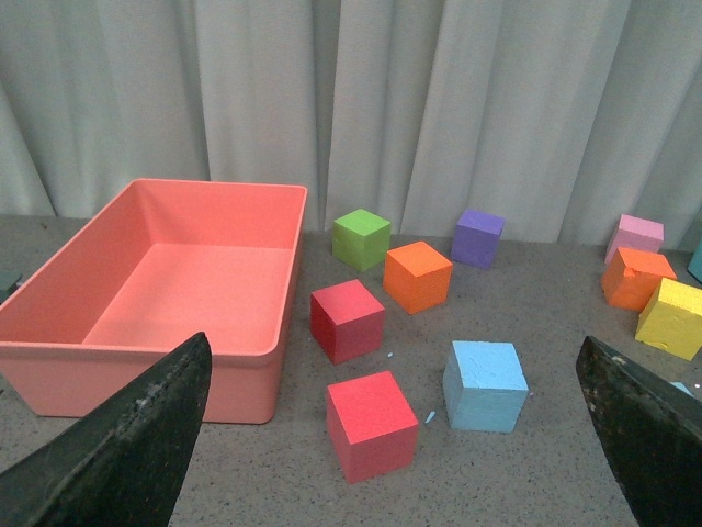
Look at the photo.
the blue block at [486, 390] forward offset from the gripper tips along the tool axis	20.2 centimeters
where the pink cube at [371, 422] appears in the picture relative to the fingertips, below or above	Below
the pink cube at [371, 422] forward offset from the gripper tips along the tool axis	16.5 centimeters
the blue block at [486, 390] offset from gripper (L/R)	Right by 11.1 centimeters
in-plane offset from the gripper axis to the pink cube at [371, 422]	Right by 0.7 centimeters, then down by 21.5 centimeters
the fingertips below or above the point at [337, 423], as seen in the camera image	Above
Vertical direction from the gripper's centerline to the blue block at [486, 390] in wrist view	Down
